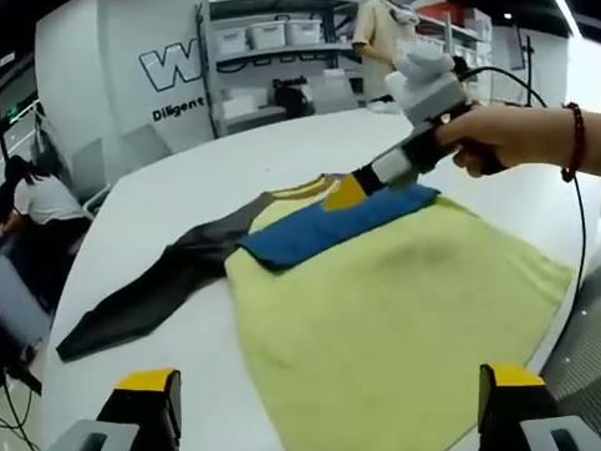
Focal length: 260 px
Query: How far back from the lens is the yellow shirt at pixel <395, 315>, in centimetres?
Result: About 21.5 centimetres.
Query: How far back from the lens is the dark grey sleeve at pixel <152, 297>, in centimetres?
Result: About 27.1 centimetres.
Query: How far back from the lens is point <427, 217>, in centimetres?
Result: About 34.0 centimetres.
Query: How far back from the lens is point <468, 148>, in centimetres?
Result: About 21.6 centimetres.
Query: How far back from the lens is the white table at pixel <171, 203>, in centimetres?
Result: About 53.1 centimetres.
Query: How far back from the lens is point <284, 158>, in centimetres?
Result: About 64.5 centimetres.
